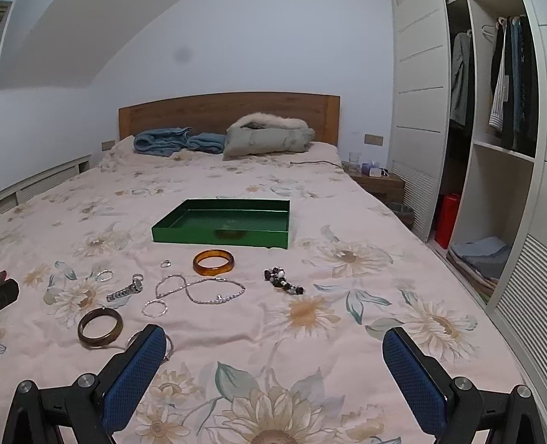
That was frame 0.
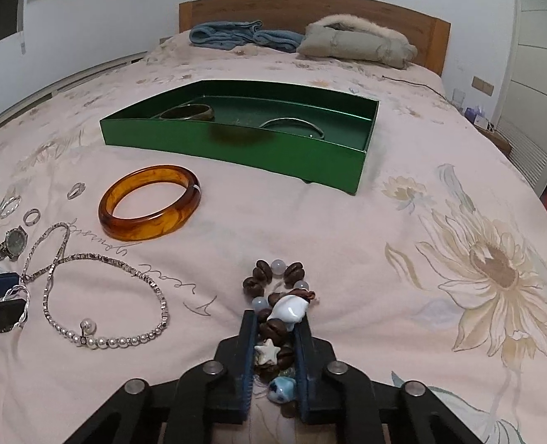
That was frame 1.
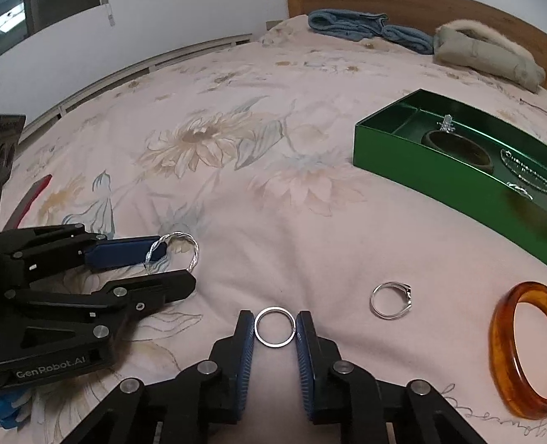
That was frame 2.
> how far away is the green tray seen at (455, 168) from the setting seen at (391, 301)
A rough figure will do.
~4 inches.
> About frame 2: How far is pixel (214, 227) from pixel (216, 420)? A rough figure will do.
~4 inches.
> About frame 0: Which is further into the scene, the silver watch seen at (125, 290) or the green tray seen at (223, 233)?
The green tray.
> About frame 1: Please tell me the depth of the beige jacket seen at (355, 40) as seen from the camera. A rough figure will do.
~36 inches.
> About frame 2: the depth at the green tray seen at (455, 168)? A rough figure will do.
~5 inches.
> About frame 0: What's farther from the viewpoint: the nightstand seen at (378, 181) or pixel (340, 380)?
The nightstand seen at (378, 181).
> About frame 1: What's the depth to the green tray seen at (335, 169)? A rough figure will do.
~7 inches.
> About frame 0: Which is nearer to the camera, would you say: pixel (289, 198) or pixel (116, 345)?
Pixel (116, 345).
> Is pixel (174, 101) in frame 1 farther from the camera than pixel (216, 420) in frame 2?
Yes.
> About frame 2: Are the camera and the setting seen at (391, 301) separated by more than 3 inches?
Yes.
